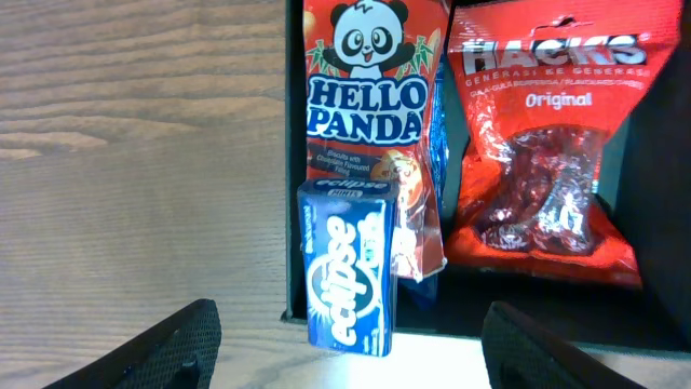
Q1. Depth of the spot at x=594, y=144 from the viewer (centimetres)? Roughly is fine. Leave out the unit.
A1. 17

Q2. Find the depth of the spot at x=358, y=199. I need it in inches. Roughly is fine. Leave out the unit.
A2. 5

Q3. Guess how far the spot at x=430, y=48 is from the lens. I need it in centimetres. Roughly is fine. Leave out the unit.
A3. 14

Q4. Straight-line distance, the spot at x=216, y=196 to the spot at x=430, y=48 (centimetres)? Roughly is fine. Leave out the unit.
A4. 18

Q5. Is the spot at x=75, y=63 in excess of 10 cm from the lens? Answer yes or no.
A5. Yes.

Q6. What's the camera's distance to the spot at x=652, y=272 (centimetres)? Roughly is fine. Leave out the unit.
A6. 18

